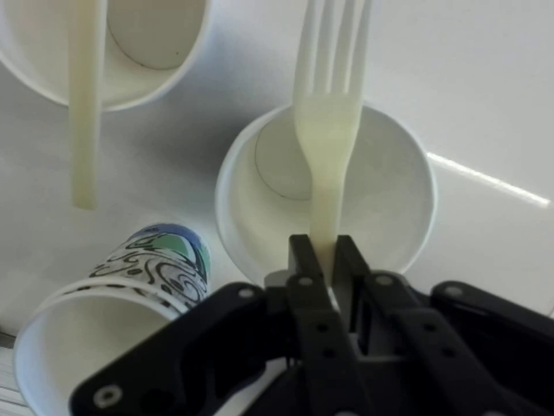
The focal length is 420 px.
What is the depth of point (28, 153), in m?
0.282
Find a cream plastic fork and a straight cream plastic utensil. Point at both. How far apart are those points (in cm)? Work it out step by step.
Cream plastic fork: pixel (329, 78), depth ≈ 14.1 cm
Straight cream plastic utensil: pixel (91, 51), depth ≈ 14.5 cm
Gap in the image plane ≈ 8.2 cm
Depth gap = 14.5 − 14.1 = 0.4 cm
Distance = √(gap in the image plane² + depth gap²) = √(8.2² + 0.4²) = 8.2 cm
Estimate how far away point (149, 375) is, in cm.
8.8
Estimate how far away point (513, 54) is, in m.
0.251
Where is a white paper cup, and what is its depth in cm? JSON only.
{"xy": [375, 172], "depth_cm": 17.5}
